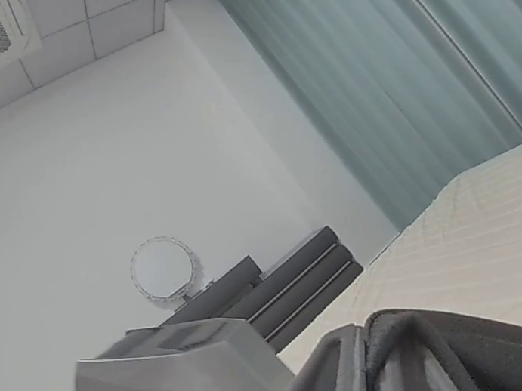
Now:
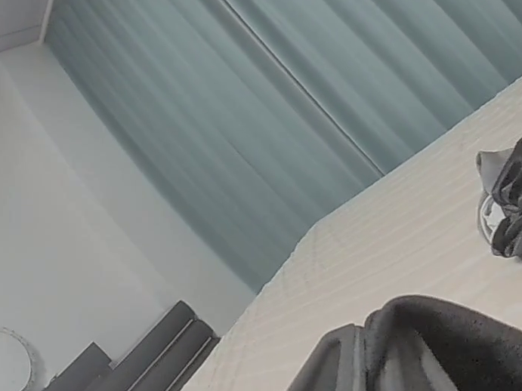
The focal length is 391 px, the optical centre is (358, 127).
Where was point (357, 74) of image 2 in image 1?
[510, 36]
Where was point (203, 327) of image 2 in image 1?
[345, 252]
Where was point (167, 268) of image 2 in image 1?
[318, 196]
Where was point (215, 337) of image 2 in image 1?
[357, 265]
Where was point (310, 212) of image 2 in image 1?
[454, 160]
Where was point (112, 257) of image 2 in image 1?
[270, 182]
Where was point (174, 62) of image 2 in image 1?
[332, 12]
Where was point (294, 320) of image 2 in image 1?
[429, 269]
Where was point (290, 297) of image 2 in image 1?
[428, 245]
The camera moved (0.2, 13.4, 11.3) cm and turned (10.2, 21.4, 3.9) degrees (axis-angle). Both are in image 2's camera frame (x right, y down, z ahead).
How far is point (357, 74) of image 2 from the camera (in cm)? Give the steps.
Same point in image 1: (510, 36)
Lens distortion: too large to triangulate
Depth by eye ≈ 188.3 cm
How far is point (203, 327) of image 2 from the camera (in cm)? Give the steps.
Same point in image 1: (345, 252)
Lens distortion: too large to triangulate
Depth by eye ≈ 250.0 cm
